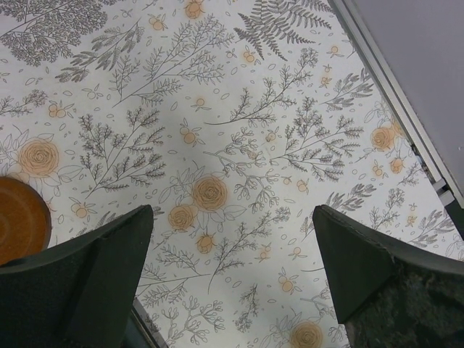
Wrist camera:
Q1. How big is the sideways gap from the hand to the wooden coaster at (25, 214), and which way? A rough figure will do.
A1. Left 211 millimeters

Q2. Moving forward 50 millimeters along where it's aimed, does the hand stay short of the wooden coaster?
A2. Yes

